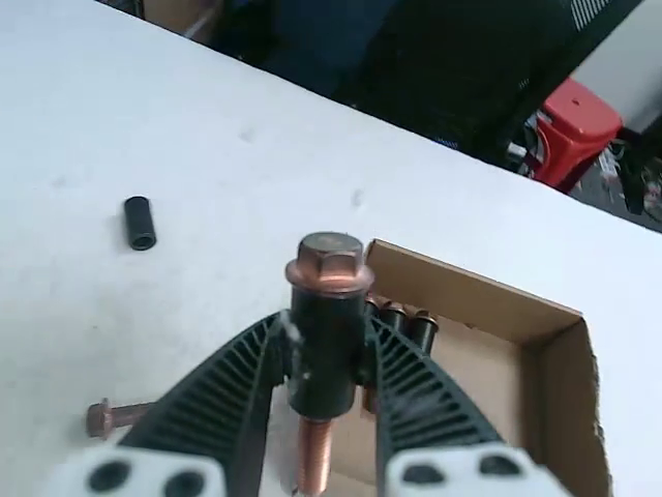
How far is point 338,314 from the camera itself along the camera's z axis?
0.118 metres

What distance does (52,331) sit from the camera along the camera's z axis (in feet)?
0.862

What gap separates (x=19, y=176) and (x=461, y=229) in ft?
1.104

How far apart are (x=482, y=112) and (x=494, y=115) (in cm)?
1.7

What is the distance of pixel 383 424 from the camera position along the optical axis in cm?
9.0

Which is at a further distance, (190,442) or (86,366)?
(86,366)

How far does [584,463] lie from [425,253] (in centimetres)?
17.7

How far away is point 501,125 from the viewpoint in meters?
0.635

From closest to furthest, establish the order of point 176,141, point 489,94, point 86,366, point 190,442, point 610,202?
point 190,442, point 86,366, point 176,141, point 489,94, point 610,202

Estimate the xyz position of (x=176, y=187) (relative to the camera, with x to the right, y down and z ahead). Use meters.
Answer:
(-0.120, -0.045, 0.347)

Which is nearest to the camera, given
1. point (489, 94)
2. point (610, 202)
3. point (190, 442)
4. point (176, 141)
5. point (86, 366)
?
point (190, 442)

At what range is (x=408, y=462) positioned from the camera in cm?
7.6

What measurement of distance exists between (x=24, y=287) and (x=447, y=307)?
0.267 metres

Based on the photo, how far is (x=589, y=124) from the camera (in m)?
1.115

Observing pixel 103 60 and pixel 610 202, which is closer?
pixel 103 60

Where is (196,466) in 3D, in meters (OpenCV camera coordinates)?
(-0.023, 0.035, 0.075)

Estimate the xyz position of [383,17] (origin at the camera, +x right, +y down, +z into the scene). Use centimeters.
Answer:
(5.6, -29.0, 58.8)

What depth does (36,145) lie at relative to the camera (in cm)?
33.5

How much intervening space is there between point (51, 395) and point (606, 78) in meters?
1.790

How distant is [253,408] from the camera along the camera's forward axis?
97 millimetres

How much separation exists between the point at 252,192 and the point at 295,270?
0.833ft

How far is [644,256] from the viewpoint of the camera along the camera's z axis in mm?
458

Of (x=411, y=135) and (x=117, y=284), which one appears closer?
(x=117, y=284)
